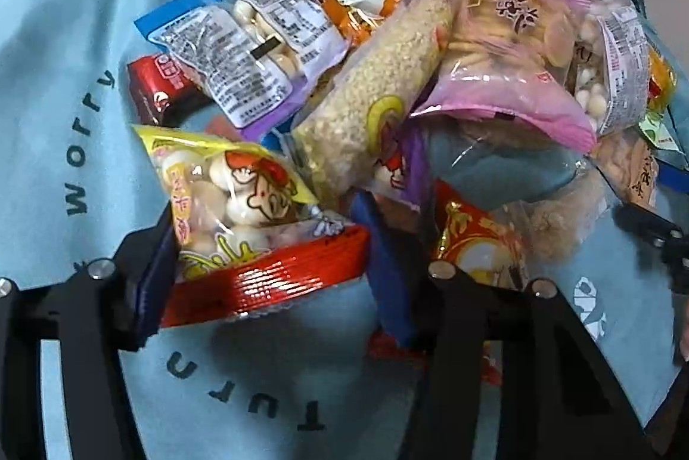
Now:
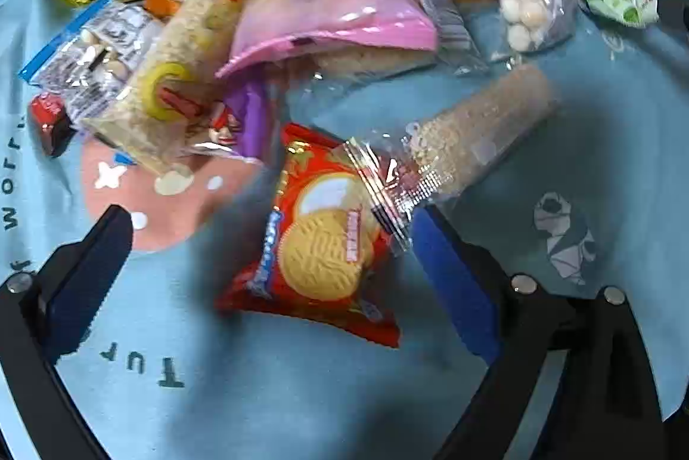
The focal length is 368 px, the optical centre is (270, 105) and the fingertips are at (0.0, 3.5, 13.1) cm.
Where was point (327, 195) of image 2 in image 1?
[480, 257]
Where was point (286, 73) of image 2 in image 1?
[439, 125]
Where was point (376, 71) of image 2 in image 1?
[491, 143]
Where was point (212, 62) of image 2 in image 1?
[412, 104]
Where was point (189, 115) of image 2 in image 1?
[382, 151]
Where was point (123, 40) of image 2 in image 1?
[295, 35]
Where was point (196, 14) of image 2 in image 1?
[416, 51]
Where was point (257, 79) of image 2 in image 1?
[419, 125]
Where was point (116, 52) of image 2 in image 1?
[288, 47]
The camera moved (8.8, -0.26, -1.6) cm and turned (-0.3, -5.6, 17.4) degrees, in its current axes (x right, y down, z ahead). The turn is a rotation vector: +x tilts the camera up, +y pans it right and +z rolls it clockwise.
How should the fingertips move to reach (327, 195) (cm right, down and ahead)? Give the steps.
Same point in image 1: (480, 257)
Lens distortion: too large to triangulate
Depth by eye ≈ 12.2 cm
Right of the camera = (x - centre x) × depth / focal length = (327 - 270) × 12.2 / 368 = 1.9 cm
Down from the camera = (y - centre y) × depth / focal length = (195 - 105) × 12.2 / 368 = 3.0 cm
Offset = (right, down, depth) - fingertips = (1.9, 3.0, 12.2) - (0.0, 3.5, 13.1) = (1.9, -0.5, -0.9) cm
Would closing now pinch that exact spot? yes
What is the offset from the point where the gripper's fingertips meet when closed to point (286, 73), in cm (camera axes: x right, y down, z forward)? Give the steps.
Same point in image 1: (439, 125)
Lens distortion: small
Corrected for the turn = (439, 125) rotated by (0.3, 5.6, -17.4) degrees = (482, 64)
Parallax in x = 482 - 286 = 196 px
Pixels from centre = 482 - 270 = 212 px
Depth = (focal length × move right - pixels from centre × move ahead) / parallax = (368 × 8.8 - 212 × (-1.6)) / 196 = (3238.4 - (-339.2)) / 196 = 3577.6 / 196 = 18.3 cm
Right of the camera = (x - centre x) × depth / focal length = (286 - 270) × 18.3 / 368 = 0.8 cm
Down from the camera = (y - centre y) × depth / focal length = (73 - 105) × 18.3 / 368 = -1.6 cm
Offset = (right, down, depth) - fingertips = (0.8, -1.6, 18.3) - (0.0, 3.5, 13.1) = (0.8, -5.1, 5.2) cm
Would closing now pinch that exact spot? no
